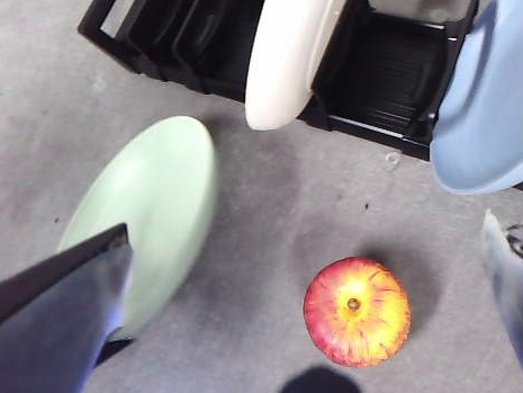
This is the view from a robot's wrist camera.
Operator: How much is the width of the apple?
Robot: 2.7 inches
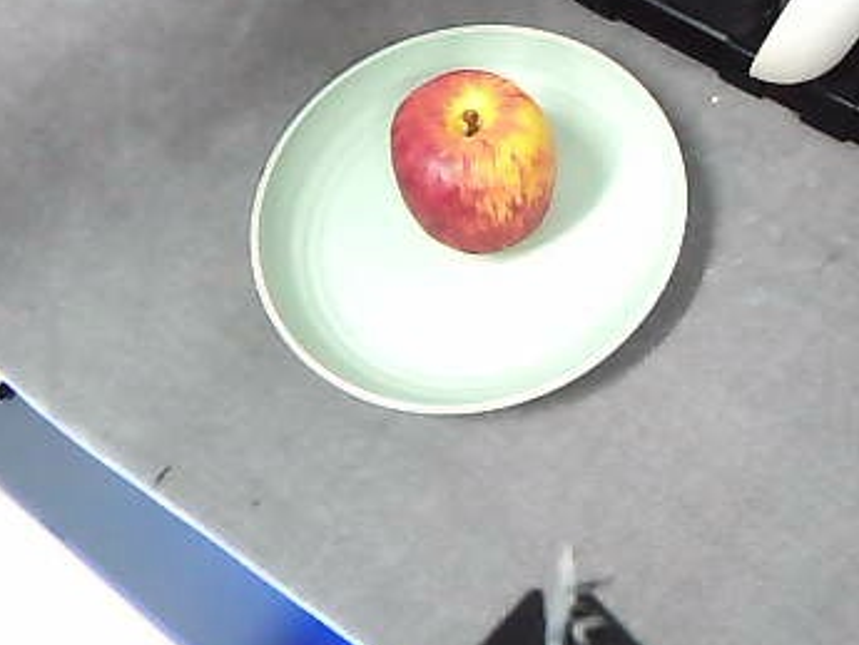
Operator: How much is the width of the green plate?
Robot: 7.8 inches
